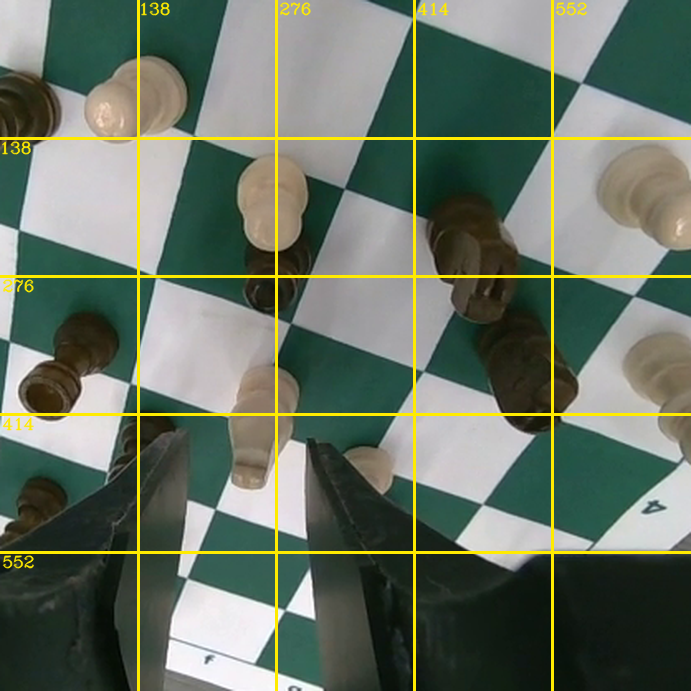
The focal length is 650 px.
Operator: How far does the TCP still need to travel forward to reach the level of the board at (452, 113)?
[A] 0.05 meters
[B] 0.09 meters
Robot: [A] 0.05 meters
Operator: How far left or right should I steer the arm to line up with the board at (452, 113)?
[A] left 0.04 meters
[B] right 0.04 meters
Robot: [B] right 0.04 meters
